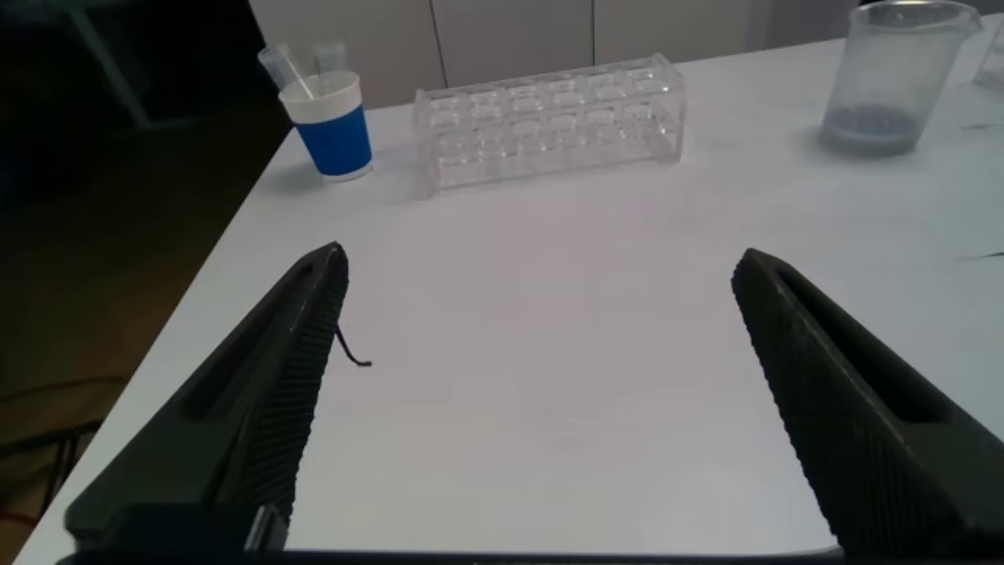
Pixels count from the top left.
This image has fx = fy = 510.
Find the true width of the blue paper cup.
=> roughly 6.3 centimeters
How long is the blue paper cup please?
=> roughly 10.1 centimeters
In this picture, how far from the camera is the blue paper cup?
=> roughly 48.0 centimeters
